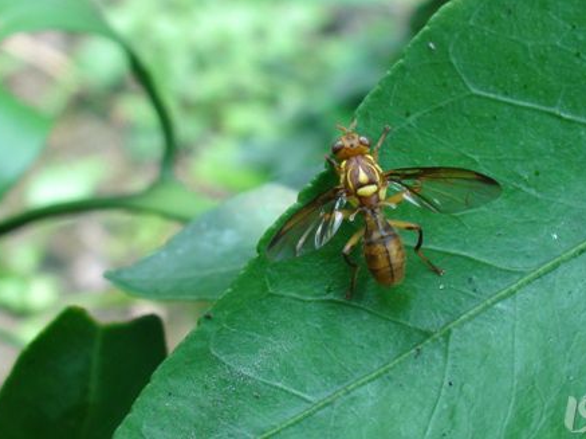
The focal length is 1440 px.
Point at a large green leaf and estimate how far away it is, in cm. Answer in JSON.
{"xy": [207, 249], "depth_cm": 12.1}
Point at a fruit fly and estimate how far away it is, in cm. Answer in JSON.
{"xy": [373, 202], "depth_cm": 12.1}
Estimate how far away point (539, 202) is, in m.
0.105
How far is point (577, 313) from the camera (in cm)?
10.2
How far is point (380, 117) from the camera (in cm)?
10.3
